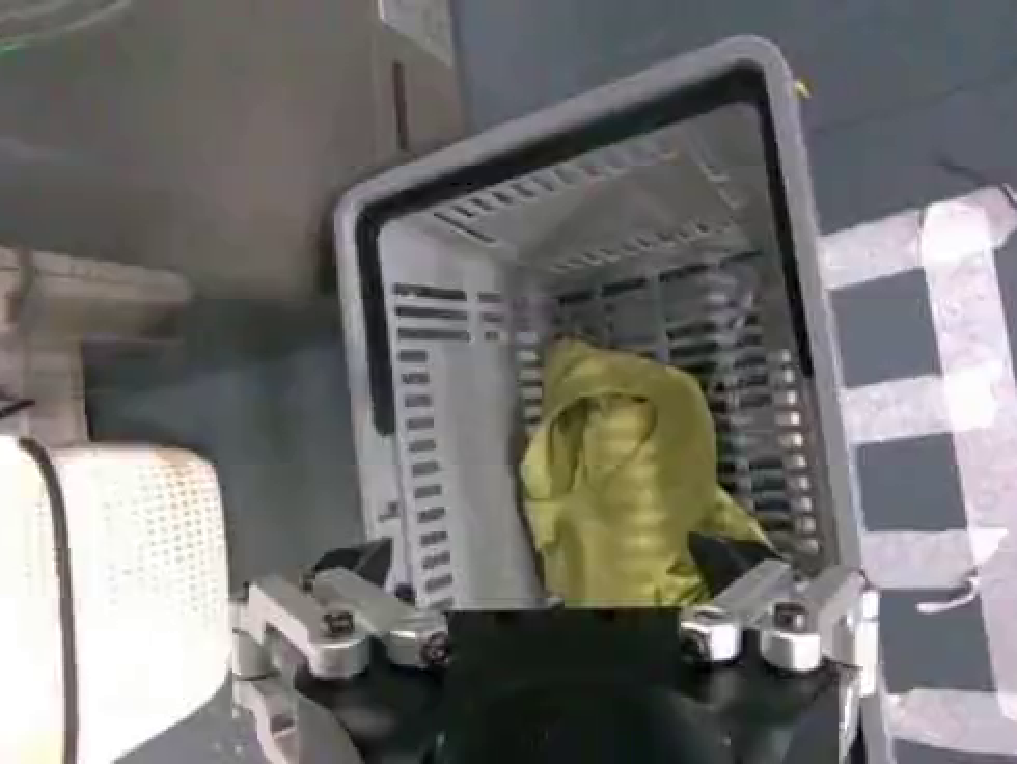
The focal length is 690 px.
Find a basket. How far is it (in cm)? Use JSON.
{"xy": [465, 231], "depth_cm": 49.8}
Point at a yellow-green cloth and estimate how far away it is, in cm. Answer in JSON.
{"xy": [619, 470], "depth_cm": 50.5}
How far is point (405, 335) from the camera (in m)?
0.481
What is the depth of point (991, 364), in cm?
47.3
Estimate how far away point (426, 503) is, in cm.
47.4
